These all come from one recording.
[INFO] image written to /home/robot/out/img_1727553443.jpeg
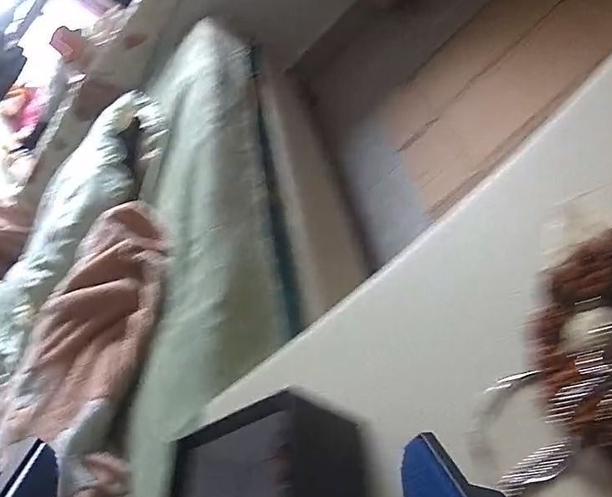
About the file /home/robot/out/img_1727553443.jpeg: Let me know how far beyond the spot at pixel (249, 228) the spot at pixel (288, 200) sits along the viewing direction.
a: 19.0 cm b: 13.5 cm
a

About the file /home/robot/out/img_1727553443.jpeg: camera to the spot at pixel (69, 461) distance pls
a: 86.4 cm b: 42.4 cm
b

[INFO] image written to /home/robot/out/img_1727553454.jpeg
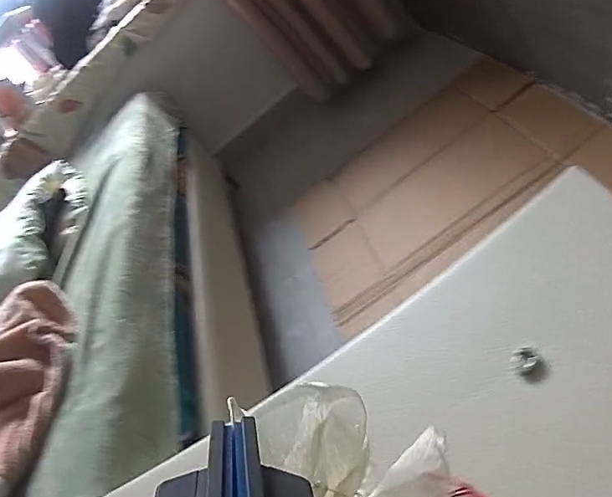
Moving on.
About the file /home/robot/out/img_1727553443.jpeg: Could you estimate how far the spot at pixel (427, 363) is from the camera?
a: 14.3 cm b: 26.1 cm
b

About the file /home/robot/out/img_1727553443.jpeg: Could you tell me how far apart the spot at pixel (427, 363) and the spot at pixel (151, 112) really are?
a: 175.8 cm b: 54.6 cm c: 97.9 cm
c

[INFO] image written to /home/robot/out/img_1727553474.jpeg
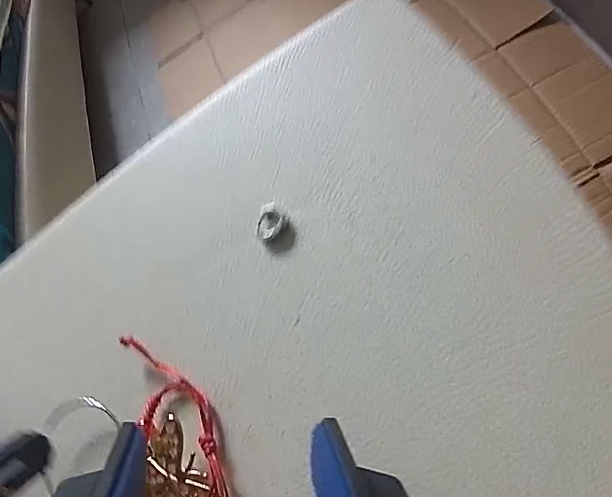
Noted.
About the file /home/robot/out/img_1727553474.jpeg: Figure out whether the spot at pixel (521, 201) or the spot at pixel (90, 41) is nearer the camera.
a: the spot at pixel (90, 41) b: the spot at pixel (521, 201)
b

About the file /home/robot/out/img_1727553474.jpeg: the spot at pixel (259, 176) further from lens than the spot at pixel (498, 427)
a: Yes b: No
a

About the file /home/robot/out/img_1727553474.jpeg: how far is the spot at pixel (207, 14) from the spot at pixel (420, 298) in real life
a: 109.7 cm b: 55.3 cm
a

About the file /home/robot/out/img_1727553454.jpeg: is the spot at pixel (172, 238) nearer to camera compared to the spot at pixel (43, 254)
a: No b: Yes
a

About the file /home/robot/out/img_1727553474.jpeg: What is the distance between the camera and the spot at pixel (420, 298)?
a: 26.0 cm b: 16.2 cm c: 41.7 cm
b

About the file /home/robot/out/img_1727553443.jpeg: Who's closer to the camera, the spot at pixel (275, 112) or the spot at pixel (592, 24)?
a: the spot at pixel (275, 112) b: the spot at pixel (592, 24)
b

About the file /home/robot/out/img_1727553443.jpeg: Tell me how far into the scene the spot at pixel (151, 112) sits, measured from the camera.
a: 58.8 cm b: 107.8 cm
b

